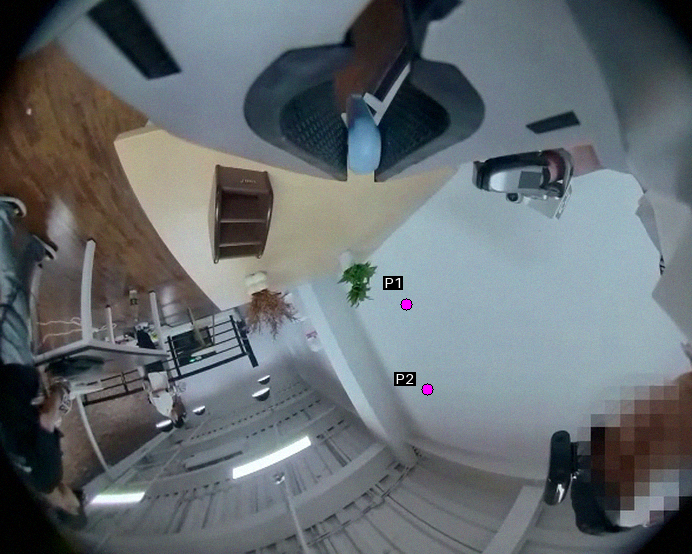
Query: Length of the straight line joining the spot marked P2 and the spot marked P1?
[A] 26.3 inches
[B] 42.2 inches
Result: [A] 26.3 inches
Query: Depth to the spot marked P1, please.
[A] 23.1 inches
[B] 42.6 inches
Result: [B] 42.6 inches
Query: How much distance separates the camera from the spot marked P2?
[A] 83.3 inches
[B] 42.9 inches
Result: [B] 42.9 inches
